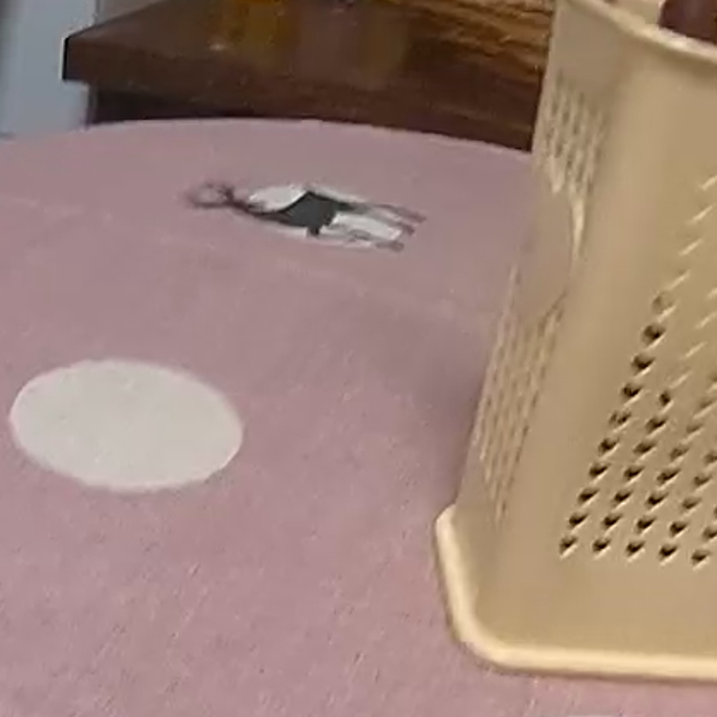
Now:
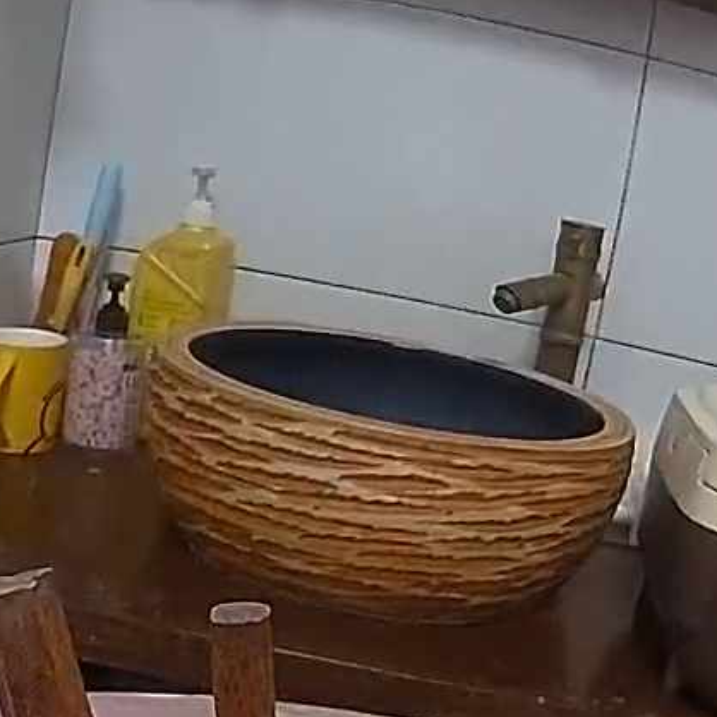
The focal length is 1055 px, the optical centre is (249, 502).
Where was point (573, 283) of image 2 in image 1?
out of view
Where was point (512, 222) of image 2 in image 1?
out of view
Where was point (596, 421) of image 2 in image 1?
out of view
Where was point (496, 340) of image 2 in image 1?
out of view
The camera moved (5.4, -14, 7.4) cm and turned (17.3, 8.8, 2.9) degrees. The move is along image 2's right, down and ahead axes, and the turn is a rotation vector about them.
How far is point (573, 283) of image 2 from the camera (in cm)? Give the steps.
Same point in image 1: out of view, so can't triangulate
Estimated depth ~ 92.0 cm
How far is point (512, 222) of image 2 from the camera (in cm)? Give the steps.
Same point in image 1: out of view, so can't triangulate
Estimated depth ~ 100.1 cm
